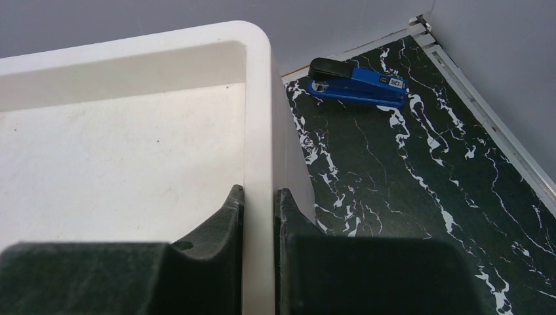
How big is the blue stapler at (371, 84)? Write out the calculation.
Physical size: about 14.7 cm
Opposite edges: (308, 76), (406, 89)
Size in pixels = sqrt((406 - 308)^2 + (89 - 76)^2) = 99 px
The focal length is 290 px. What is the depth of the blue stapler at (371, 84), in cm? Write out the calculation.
Depth = focal length * physical size / size in pixels = 290 * 14.7 / 99 = 43.1 cm
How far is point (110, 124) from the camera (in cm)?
20.0
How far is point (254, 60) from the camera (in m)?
0.151
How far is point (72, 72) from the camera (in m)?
0.187
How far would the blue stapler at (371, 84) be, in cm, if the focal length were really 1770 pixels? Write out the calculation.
Depth = focal length * physical size / size in pixels = 1770 * 14.7 / 99 = 262.8 cm
